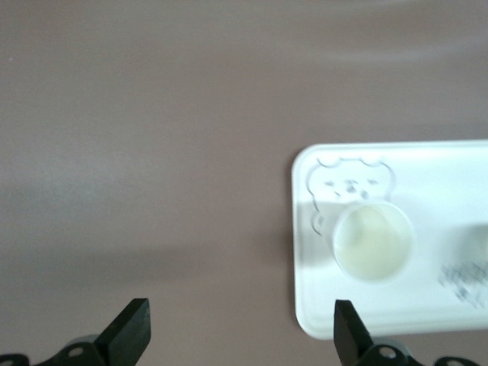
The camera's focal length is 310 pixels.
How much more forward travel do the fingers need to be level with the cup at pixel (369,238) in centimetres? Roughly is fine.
20 cm
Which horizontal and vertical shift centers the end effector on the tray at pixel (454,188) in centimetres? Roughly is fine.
24 cm right, 6 cm up
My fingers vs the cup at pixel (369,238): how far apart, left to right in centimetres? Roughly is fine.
14 cm right
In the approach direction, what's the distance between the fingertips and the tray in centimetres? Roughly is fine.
21 cm
